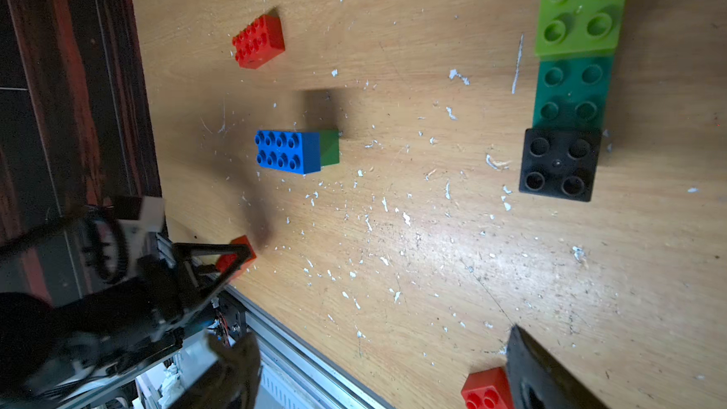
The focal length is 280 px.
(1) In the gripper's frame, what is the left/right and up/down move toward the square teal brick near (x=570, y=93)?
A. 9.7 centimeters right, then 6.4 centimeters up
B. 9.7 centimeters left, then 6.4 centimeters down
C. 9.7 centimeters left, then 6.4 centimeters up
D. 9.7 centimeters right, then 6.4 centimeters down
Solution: A.
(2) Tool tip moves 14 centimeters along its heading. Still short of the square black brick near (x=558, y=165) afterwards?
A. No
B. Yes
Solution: A.
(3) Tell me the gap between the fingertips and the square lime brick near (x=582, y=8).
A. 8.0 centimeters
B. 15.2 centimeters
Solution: B.
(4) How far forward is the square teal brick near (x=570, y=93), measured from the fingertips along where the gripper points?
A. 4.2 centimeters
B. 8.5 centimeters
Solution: B.
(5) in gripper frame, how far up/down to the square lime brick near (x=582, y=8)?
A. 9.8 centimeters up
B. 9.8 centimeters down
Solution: A.
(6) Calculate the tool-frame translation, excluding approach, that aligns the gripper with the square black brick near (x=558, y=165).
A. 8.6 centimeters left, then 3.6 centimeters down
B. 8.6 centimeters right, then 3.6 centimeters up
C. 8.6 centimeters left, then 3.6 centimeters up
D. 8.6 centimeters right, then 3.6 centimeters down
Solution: B.
